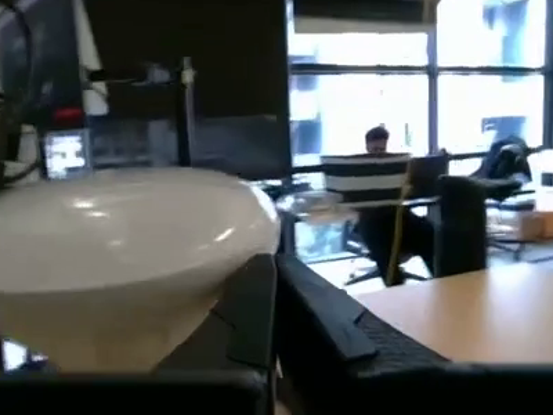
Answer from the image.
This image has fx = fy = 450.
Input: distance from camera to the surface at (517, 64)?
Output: about 430 cm
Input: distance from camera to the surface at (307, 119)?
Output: about 354 cm
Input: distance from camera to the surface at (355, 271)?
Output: about 315 cm
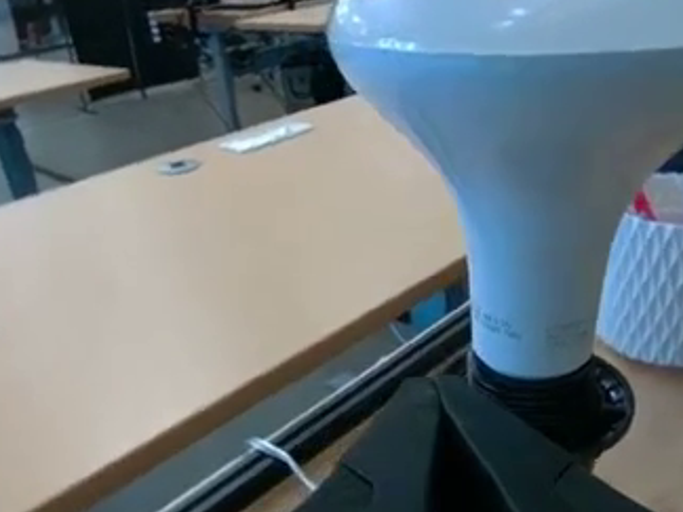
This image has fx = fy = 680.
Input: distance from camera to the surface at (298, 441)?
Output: about 47 cm
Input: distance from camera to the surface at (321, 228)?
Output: about 90 cm
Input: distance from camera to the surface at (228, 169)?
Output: about 118 cm
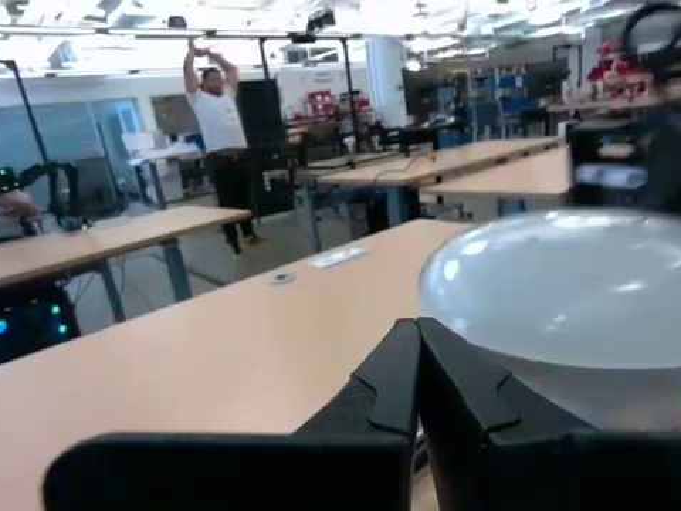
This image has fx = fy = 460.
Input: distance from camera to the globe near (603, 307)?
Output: about 12 cm
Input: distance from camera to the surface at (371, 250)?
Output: about 135 cm
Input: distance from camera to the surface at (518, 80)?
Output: about 475 cm
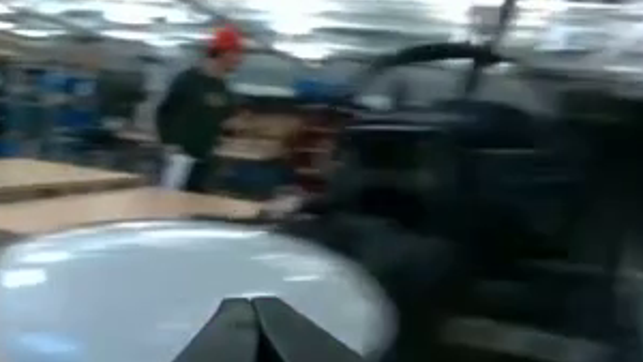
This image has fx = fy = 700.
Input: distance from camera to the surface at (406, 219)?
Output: about 28 cm
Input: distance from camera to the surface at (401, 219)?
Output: about 28 cm
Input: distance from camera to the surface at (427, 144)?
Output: about 28 cm
